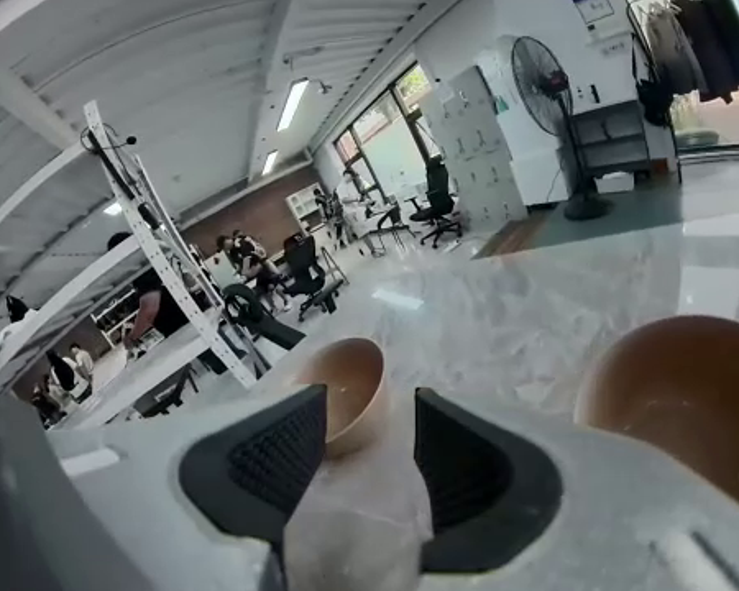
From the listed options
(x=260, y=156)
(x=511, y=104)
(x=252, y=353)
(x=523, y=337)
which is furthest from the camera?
(x=260, y=156)

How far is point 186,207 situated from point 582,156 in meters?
6.539

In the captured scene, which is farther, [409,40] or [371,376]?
[409,40]

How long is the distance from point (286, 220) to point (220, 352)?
188.89 inches

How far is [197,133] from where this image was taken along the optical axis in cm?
242.8

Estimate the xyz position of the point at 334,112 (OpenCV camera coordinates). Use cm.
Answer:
(-71.7, -361.5, 413.6)

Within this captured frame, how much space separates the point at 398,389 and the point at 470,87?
2958 millimetres

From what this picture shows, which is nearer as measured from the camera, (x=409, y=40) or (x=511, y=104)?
(x=511, y=104)

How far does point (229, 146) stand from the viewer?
3.295 metres

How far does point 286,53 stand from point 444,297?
308.6 cm

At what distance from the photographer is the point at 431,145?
362.4 centimetres

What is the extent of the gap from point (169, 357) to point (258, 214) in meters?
4.827

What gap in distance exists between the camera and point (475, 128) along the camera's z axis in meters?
2.207

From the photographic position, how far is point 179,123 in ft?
6.591

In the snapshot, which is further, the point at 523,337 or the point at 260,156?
the point at 260,156

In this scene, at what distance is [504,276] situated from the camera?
29.3 cm

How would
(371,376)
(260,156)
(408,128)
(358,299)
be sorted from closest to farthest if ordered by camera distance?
(371,376), (358,299), (408,128), (260,156)

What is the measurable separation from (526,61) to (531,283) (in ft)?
8.660

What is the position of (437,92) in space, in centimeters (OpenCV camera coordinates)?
(78.1, -228.4, 222.4)

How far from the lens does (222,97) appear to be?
203.9 cm

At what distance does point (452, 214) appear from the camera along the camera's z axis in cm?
347.4

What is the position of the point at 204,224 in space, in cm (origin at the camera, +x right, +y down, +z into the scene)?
(-349.7, -143.7, 455.1)

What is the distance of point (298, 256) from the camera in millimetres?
3027
